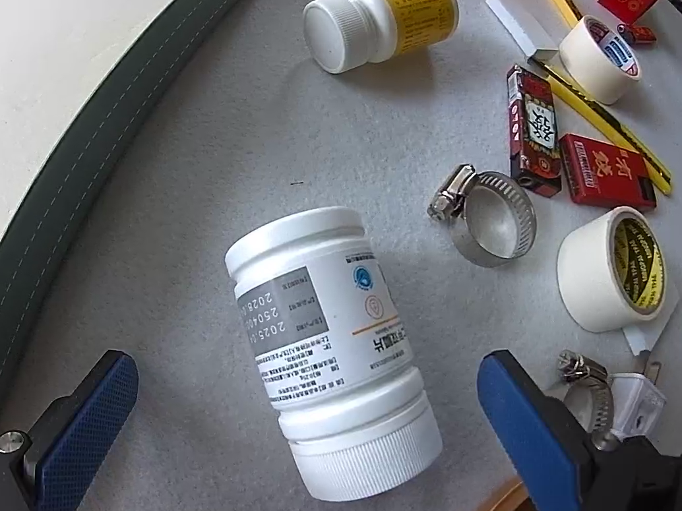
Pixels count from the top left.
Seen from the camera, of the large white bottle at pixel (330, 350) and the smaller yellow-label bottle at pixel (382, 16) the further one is the smaller yellow-label bottle.
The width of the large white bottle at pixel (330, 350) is 37 millimeters.
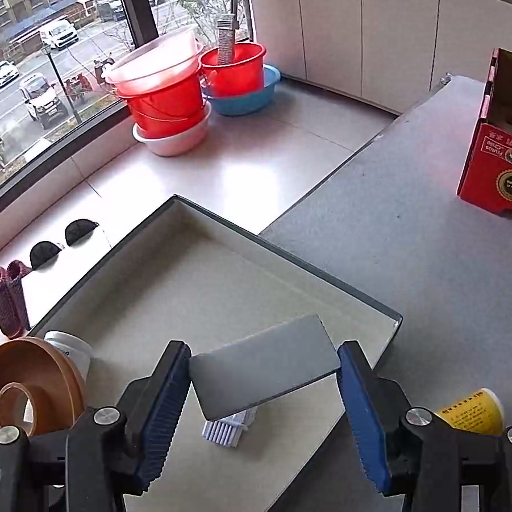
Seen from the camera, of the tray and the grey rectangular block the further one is the tray.
